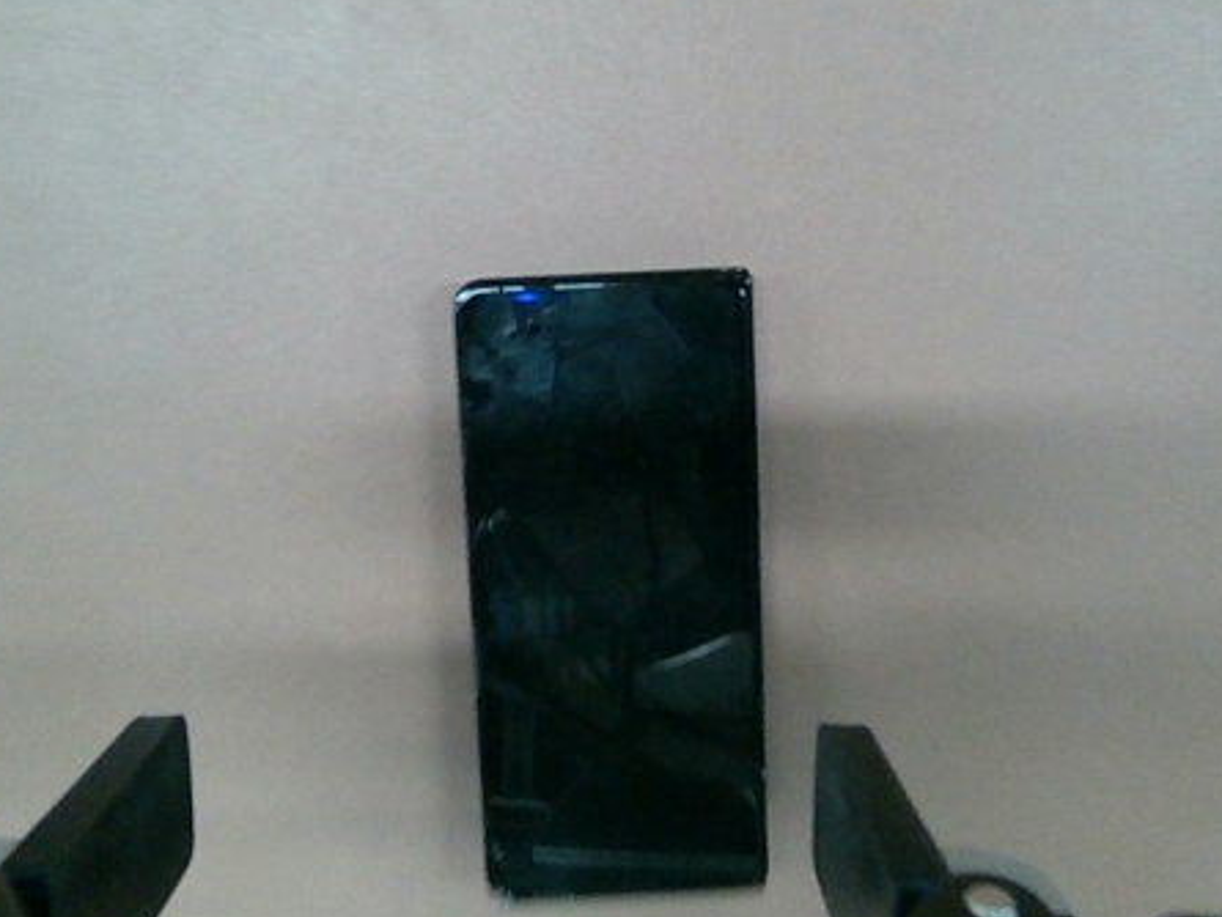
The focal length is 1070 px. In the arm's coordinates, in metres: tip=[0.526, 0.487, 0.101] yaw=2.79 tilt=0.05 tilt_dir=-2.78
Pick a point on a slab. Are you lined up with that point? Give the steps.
Slab: at (611, 580)
Where the gripper would land: (521, 587)
Gap right in the image ~ 0.021 m
Gap up in the image ~ 0.001 m
Image right, in the arm's axes = (cos(yaw), sin(yaw)) = (cos(2.79), sin(2.79)) = (-0.939, 0.344)
Image up, in the arm's axes = (-sin(yaw), cos(yaw)) = (-0.344, -0.939)
Move = gap right * image right + gap up * image up = 0.021 * (-0.939, 0.344) + 0.001 * (-0.344, -0.939) = (-0.020, 0.006) m
New position = tip + move = (0.526, 0.487) + (-0.020, 0.006) = (0.506, 0.493) m
Length of the move = sqrt((-0.020)**2 + 0.006**2) = 0.021 m
Lined up (within 0.02 m)? 0.021 >= 0.02, so no
